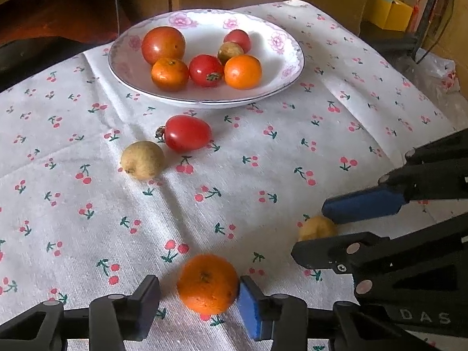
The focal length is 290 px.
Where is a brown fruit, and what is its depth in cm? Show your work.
Location: (143, 159)
Edge pixels: (122, 169), (163, 153)
Apparent span = √((163 − 122)² + (169 − 153)²) = 44 px
Real span ≈ 3.1 cm
Distance = focal length × real span ÷ apparent span = 290 × 3.1 ÷ 44 = 20.4 cm
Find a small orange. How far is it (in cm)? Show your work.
Location: (207, 283)
Edge pixels: (182, 268), (234, 300)
Apparent span = √((234 − 182)² + (300 − 268)²) = 61 px
Real span ≈ 3.2 cm
Distance = focal length × real span ÷ apparent span = 290 × 3.2 ÷ 61 = 15.2 cm
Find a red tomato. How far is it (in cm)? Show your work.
Location: (187, 132)
Edge pixels: (170, 149), (200, 119)
Apparent span = √((200 − 170)² + (149 − 119)²) = 42 px
Real span ≈ 3.2 cm
Distance = focal length × real span ÷ apparent span = 290 × 3.2 ÷ 42 = 22.1 cm
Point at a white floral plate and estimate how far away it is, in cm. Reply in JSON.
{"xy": [284, 78], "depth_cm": 23.6}
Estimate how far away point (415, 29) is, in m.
0.73
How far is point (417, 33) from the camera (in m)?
0.73
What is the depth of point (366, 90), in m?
0.27
